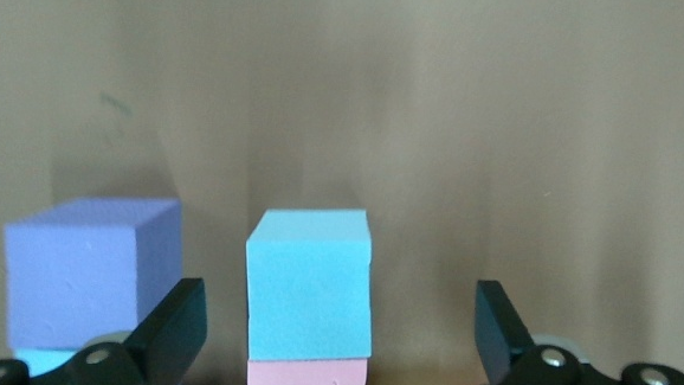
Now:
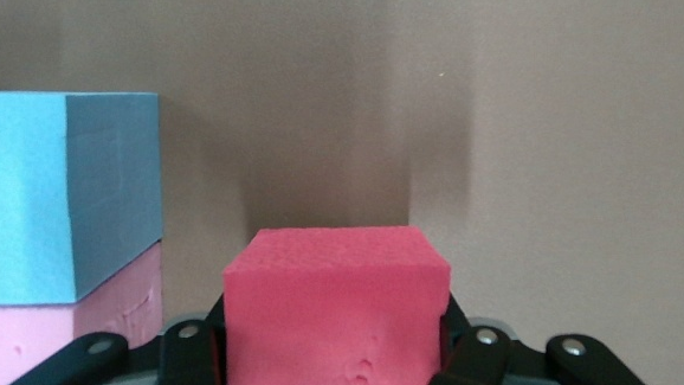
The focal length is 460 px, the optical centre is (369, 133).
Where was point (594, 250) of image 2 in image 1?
[646, 305]
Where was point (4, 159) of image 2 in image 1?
[341, 279]
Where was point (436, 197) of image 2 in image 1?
[544, 273]
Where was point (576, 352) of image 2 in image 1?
on the gripper
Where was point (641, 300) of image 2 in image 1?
[677, 337]
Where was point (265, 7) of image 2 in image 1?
[437, 154]
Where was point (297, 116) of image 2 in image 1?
[456, 223]
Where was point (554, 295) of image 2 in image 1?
[619, 335]
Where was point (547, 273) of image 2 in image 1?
[615, 320]
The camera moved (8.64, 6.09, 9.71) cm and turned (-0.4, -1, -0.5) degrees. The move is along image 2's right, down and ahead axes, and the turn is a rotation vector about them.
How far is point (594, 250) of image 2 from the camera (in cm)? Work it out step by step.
In image 1: (646, 305)
Lens distortion: small
Without the rotation = (646, 305) rotated by (0.4, 1, 0.5) degrees = (655, 306)
Parallax in x = 655 - 594 = 61 px
Pixels from centre = 655 - 369 = 286 px
Depth = (focal length · move right - pixels from centre · move ahead) / parallax = (460 · 8.64 - 286 · 9.71) / 61 = (3974.4 - 2777.06) / 61 = 1197.34 / 61 = 19.6 cm
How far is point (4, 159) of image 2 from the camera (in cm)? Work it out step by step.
In image 1: (341, 279)
Lens distortion: small
Without the rotation = (341, 279) rotated by (0.4, 1, 0.5) degrees = (348, 275)
Parallax in x = 348 - 4 = 344 px
Pixels from centre = 348 - 369 = -21 px
Depth = (focal length · move right - pixels from centre · move ahead) / parallax = (460 · 8.64 - (-21) · 9.71) / 344 = (3974.4 - (-203.91)) / 344 = 4178.31 / 344 = 12.1 cm
